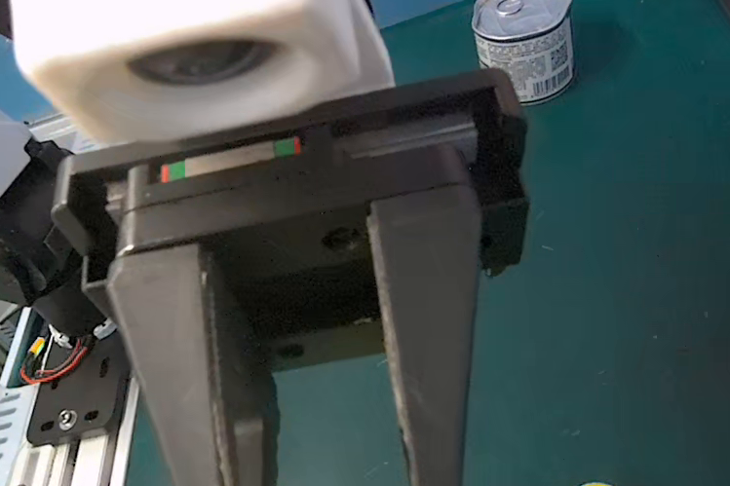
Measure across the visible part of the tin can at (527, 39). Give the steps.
Real span ≈ 7.0 cm
Edge pixels: (476, 41), (571, 39)
Span in the image = √((571 − 476)² + (41 − 39)²) = 95 px
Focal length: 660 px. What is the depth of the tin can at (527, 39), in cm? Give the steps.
Depth = focal length × real span / span in the image = 660 × 7.0 / 95 = 48.6 cm
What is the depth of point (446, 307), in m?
0.123
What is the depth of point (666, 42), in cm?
52.4
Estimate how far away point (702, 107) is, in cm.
46.8
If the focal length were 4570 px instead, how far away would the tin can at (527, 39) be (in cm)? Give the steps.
Depth = focal length × real span / span in the image = 4570 × 7.0 / 95 = 336.7 cm
